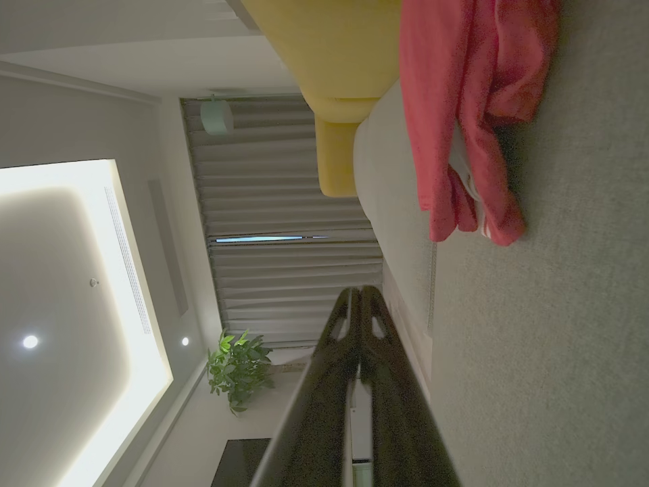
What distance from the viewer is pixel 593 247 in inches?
5.32

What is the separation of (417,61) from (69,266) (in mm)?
3003

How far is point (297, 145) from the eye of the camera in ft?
11.908

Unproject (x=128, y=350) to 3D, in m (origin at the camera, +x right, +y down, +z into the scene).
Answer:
(-1.740, 0.953, 3.044)

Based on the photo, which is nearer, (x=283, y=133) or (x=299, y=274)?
(x=283, y=133)

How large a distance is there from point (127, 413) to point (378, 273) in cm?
281.1

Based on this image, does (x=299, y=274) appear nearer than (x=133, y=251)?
No

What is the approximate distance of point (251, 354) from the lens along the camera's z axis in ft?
11.229

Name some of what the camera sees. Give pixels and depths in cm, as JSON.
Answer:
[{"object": "garment", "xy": [458, 122], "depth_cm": 19.0}, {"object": "potted plant", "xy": [238, 368], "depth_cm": 332.3}]

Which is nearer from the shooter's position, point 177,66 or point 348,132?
point 177,66

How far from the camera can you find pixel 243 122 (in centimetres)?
359.6

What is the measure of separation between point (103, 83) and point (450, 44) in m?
3.146

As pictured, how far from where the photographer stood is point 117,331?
293.7 centimetres

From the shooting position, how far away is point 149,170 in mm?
3417

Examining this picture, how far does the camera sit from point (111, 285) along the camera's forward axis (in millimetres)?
2937

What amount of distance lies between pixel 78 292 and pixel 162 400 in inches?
55.63

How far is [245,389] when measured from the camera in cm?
337.7

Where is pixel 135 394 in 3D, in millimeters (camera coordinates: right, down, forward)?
(-1685, 1351, 3003)
